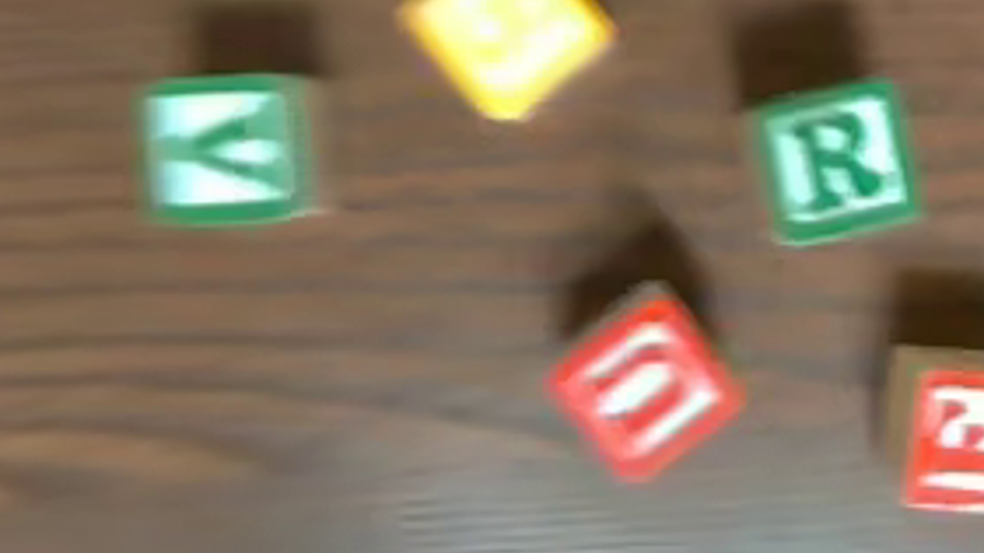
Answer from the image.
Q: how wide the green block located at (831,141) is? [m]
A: I'd say 0.031 m.
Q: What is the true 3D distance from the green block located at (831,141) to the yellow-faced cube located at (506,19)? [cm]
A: Roughly 7.1 cm in a straight line.
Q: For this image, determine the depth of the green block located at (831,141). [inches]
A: It's roughly 9.3 in from the lens.
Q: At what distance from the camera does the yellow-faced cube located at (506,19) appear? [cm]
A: Looks like 23.3 cm.
